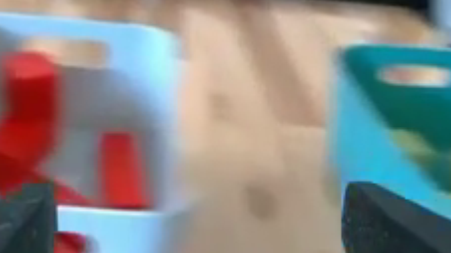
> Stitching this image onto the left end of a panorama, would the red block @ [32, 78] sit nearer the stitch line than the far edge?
No.
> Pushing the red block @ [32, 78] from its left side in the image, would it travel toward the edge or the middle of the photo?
The middle.
